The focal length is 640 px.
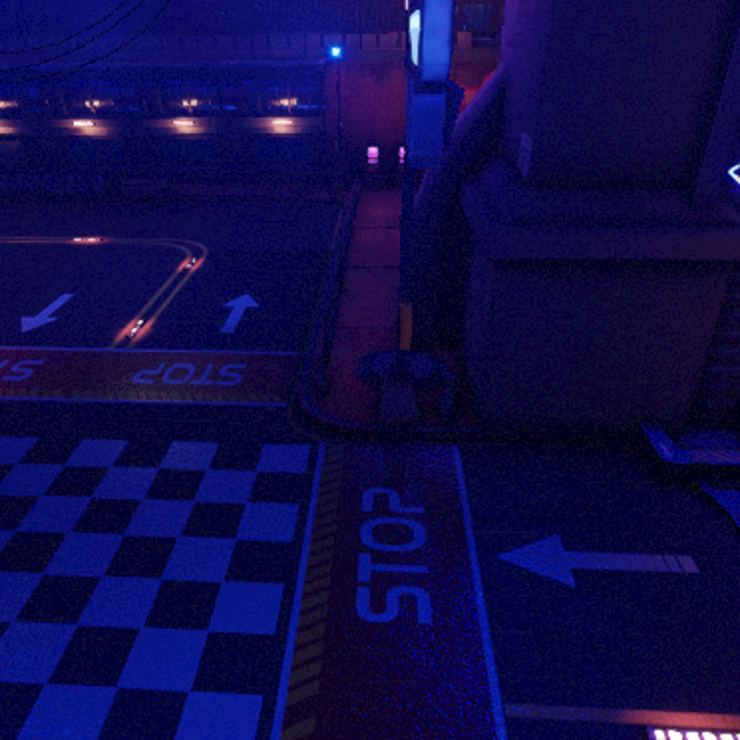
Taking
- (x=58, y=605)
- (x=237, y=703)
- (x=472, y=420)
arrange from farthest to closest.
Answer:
(x=472, y=420), (x=58, y=605), (x=237, y=703)

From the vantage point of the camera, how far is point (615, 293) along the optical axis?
37.1 ft

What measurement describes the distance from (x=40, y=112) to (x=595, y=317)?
32.5m

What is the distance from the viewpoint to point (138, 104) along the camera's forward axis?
3241 centimetres

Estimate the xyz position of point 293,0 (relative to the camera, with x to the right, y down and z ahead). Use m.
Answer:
(-3.88, -18.10, 32.59)

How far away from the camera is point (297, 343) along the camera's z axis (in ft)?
54.3

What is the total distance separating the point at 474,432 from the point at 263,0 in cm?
2823

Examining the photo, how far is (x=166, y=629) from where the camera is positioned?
829 centimetres

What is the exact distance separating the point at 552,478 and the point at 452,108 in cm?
719

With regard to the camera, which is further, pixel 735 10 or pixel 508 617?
pixel 735 10

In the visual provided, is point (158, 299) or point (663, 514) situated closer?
point (663, 514)

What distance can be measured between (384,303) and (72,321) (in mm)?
8881

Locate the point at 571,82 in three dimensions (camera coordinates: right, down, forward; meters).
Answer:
(3.06, -4.37, 10.26)

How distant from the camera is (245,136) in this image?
3300cm

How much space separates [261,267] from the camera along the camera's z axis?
72.2ft

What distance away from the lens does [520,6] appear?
12201mm

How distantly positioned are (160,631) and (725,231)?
10450mm

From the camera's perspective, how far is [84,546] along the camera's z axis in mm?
9687

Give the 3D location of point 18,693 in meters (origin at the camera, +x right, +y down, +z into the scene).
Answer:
(-4.33, 3.98, 7.37)

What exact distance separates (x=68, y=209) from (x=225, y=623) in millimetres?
26480

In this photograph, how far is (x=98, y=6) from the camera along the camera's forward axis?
30.4 metres

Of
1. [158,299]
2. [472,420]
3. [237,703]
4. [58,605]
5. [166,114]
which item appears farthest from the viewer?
[166,114]

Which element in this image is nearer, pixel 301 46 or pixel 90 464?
pixel 90 464
